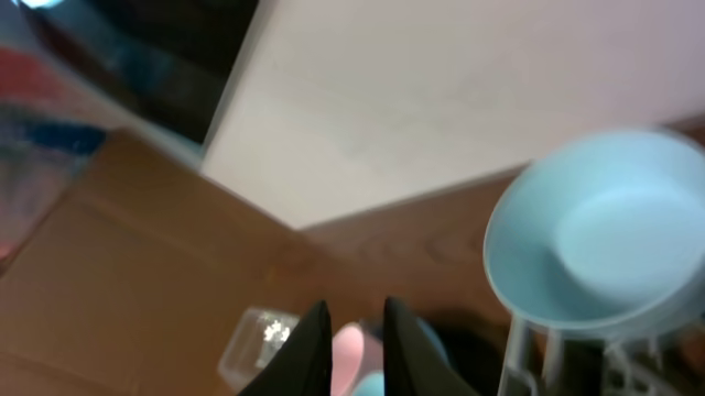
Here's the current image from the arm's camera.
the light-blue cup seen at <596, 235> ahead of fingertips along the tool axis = 5 in.
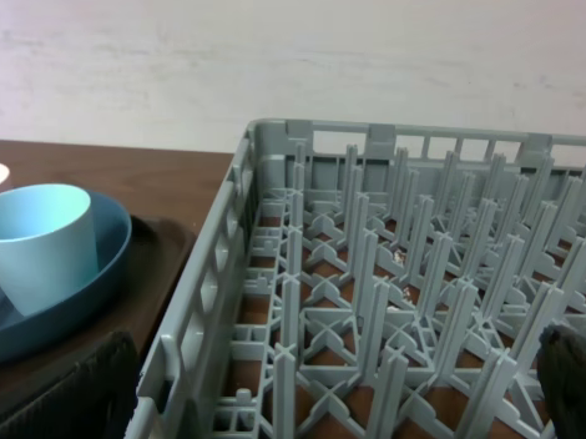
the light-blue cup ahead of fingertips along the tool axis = 6 in.
